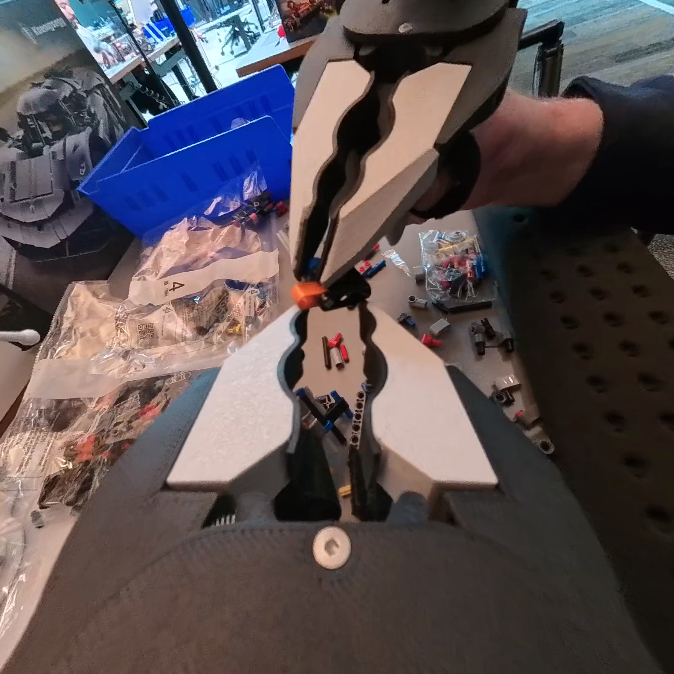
Compute the depth of the spot at x=580, y=630 in camera coordinates. (in cm) Roughly is fine. Number only.
Answer:
4
Compute the depth of the spot at x=659, y=650 in camera coordinates. (in cm) Roughly is fine. Number only.
Answer:
12
Compute the depth of the spot at x=280, y=278 in camera coordinates. (in cm) Roughly is fine. Number only.
Answer:
34
Compute the depth of the spot at x=257, y=128 in camera coordinates. (in cm) Roughly is fine. Number only.
Answer:
35
Compute the depth of the spot at x=83, y=246 in camera coordinates. (in cm) Roughly is fine. Number only.
Answer:
42
Compute the depth of the spot at x=644, y=195 in camera coordinates. (in cm) Roughly is fine. Number only.
Answer:
21
Is the gap between the camera and the spot at x=106, y=393 smaller than 40 cm? Yes or no?
Answer:
yes
how far away is the spot at x=580, y=630 from the spot at x=257, y=128
(in cm) Roughly is fine. Number only.
Answer:
43
